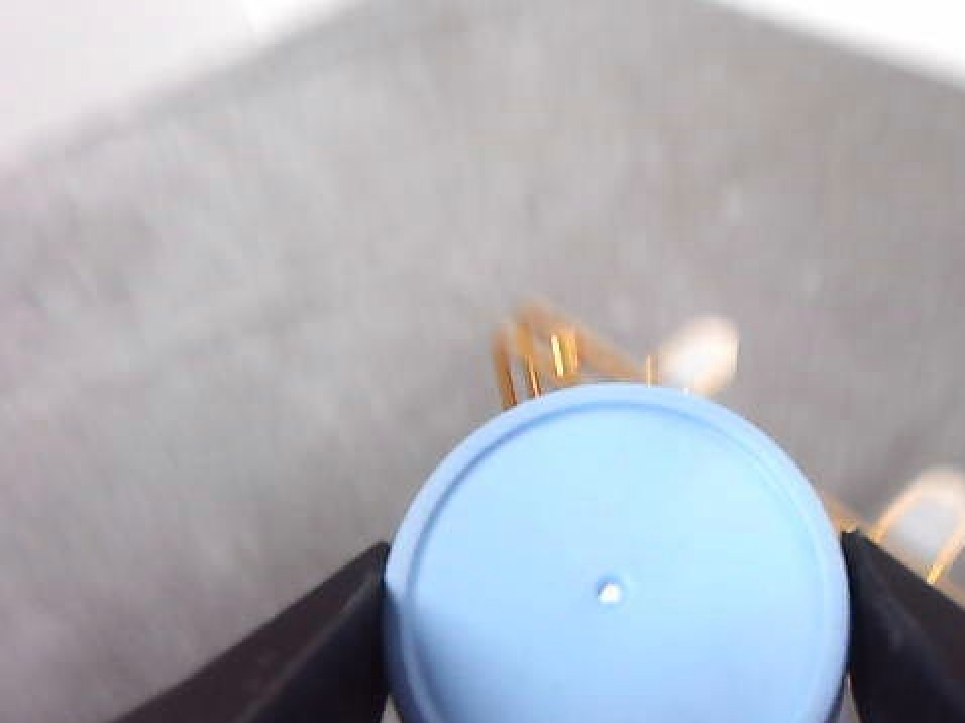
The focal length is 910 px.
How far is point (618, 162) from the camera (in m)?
0.58
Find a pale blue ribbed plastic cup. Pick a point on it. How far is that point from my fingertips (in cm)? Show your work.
Where the fingertips would meet: pixel (621, 571), depth ≈ 12.3 cm
Pale blue ribbed plastic cup: pixel (618, 598), depth ≈ 10.8 cm
Ahead = object depth − fingertip depth = 10.8 − 12.3 = -1.5 cm
Right of the fingertips ≈ 0.0 cm
Down from the fingertips ≈ -0.1 cm
Total distance = √(ahead² + right² + down²) = √((-1.5)² + 0.0² + (-0.1)²) = 1.5 cm
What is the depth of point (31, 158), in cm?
65.0
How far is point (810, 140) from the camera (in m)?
0.58
